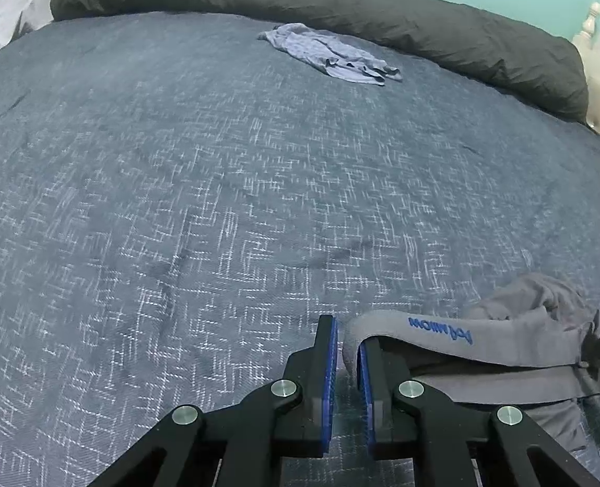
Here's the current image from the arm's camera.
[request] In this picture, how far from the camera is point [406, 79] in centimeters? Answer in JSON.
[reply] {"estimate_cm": 54.9}
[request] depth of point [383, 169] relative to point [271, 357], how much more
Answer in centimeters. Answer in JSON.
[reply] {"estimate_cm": 13.2}
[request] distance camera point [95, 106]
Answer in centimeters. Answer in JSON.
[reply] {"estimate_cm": 28.2}
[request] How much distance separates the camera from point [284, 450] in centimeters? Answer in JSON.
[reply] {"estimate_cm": 6.8}
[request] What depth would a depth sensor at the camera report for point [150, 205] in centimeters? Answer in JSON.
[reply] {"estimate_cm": 20.5}
